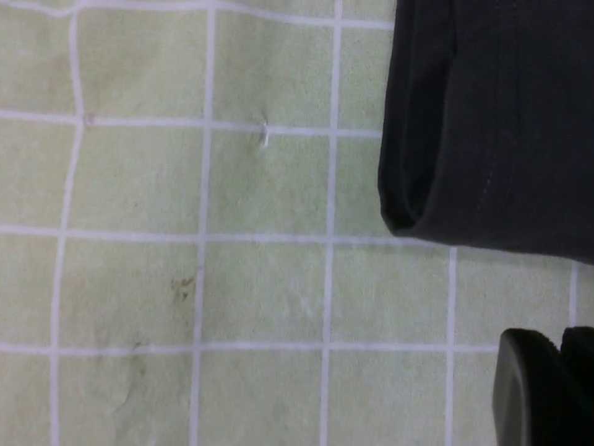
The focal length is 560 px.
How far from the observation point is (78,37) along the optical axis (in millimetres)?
194

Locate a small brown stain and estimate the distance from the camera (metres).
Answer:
(182, 288), 0.202 metres

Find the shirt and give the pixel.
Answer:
(556, 123)

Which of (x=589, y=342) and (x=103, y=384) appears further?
(x=103, y=384)

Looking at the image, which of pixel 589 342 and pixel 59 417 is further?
pixel 59 417

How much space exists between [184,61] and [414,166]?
8.7 centimetres

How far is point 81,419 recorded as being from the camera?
203 mm

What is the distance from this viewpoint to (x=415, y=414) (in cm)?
20.6

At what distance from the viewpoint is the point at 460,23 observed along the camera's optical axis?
199 millimetres

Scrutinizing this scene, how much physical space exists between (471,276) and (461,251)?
0.010 metres

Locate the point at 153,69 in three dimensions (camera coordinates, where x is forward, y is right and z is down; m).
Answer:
(0.190, -0.047, -0.051)

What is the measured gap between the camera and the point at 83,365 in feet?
0.659

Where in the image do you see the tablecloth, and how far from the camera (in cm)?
[135, 185], 19.0 cm

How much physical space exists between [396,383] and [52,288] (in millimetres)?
124

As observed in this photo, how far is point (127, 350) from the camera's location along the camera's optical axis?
0.202 m

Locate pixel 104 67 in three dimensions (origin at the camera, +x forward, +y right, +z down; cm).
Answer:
(19.3, -6.4, -5.2)

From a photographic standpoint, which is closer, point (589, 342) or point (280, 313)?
point (589, 342)

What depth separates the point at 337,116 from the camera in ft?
0.661

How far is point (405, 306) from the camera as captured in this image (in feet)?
0.673

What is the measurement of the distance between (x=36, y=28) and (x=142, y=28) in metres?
0.036
